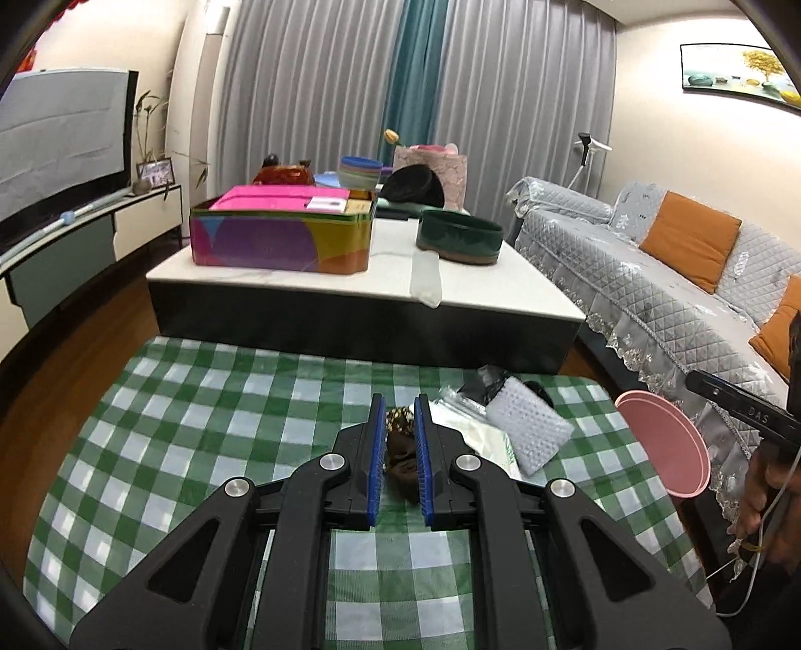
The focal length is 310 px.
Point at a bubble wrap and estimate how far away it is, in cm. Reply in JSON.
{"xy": [535, 429], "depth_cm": 26.3}
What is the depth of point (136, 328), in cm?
86.5
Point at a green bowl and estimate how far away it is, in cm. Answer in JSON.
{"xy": [460, 238], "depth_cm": 44.5}
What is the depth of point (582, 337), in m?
1.058
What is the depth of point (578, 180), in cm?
186.3
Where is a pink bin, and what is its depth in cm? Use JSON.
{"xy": [652, 425], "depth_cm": 44.9}
